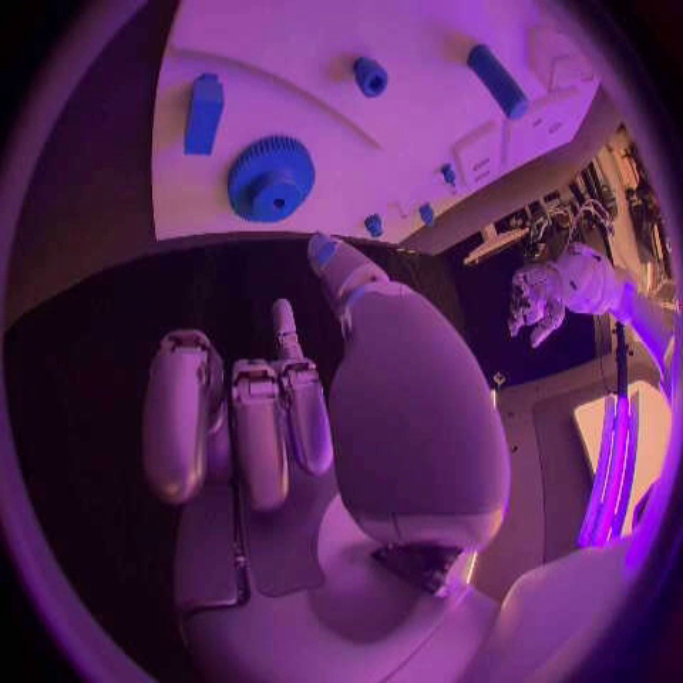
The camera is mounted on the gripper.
1. Which is farther away in this picture, pixel (372, 219) or pixel (275, 197)? Reply in plain English.
Pixel (372, 219) is the farther one.
2. So how far away from us is pixel (325, 228) in this picture? Reply in plain English.
About 0.210 meters from the camera.
3. Please identify which of pixel (273, 235) and pixel (384, 164) is nearest the camera. Reply in plain English.
That's pixel (384, 164).
4. Compute the depth of pixel (286, 224) in camera coordinates. Reply in plain English.
Maybe 0.171 meters.
5. What depth would a depth sensor at the camera report for pixel (359, 152)? Reply in plain English.
Maybe 0.120 meters.
